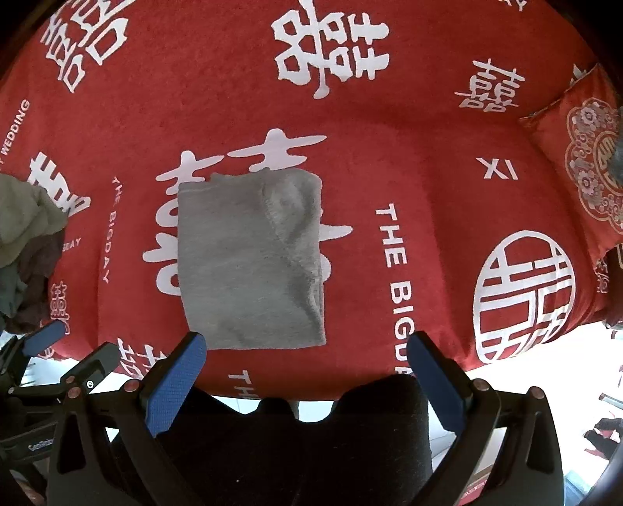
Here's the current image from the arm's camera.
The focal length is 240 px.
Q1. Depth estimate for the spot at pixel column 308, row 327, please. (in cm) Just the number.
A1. 31.6

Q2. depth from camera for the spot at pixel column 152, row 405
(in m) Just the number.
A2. 0.064

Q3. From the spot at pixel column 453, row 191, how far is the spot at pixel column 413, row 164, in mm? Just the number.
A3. 90

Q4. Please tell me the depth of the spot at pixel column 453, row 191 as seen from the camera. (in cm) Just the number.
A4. 36.0

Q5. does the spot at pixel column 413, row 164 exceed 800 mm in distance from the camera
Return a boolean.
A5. False

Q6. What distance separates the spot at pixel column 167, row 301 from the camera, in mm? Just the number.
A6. 389

